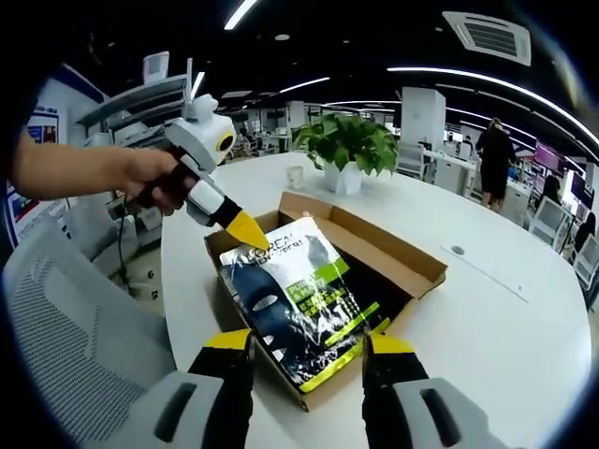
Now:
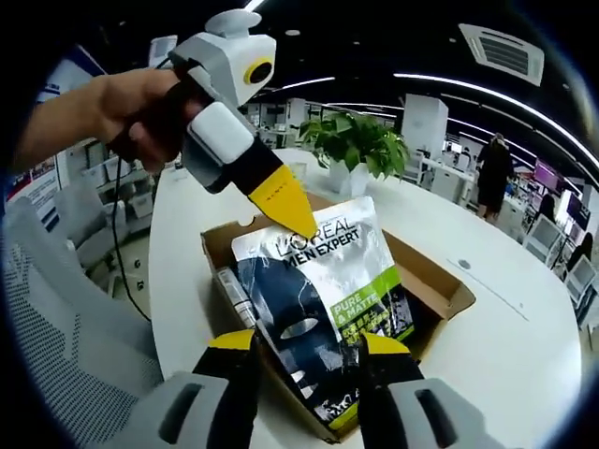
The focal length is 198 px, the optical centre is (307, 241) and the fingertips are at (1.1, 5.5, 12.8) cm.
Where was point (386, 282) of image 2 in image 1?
[336, 271]
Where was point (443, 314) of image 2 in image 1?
[414, 294]
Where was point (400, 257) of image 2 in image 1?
[384, 246]
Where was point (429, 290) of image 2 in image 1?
[413, 275]
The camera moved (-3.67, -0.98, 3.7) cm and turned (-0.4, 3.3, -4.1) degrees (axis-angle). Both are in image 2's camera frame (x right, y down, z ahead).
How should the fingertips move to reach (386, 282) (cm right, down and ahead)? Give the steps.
In image 1: (336, 271)
Lens distortion: too large to triangulate
Estimated depth ≈ 13.9 cm
Right of the camera ≈ 6.0 cm
Down from the camera ≈ 3.2 cm
From the fingertips = (right, down, depth) - fingertips = (6.0, 3.2, 13.9) - (1.1, 5.5, 12.8) = (4.9, -2.3, 1.1) cm
Between the fingers? no
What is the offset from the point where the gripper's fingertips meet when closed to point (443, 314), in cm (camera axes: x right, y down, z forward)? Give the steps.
In image 1: (414, 294)
Lens distortion: too large to triangulate
Estimated depth ≈ 16.1 cm
Right of the camera ≈ 14.2 cm
Down from the camera ≈ 7.7 cm
From the fingertips = (right, down, depth) - fingertips = (14.2, 7.7, 16.1) - (1.1, 5.5, 12.8) = (13.1, 2.2, 3.3) cm
Between the fingers? no
